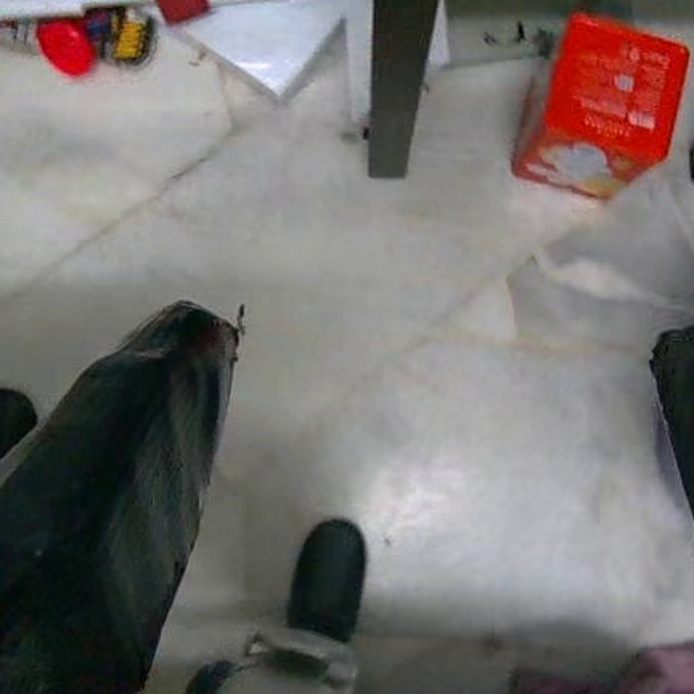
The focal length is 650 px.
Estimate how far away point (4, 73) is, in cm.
64.0
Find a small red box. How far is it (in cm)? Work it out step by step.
Pixel: (601, 108)
Opposite edges: (580, 191), (624, 27)
Apparent size = √((624 − 580)² + (191 − 27)²) = 170 px
True size ≈ 16.0 cm
Distance from the camera = focal length × true size ÷ apparent size = 650 × 16.0 ÷ 170 = 61.2 cm
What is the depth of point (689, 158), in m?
0.695
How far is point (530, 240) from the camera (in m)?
0.680
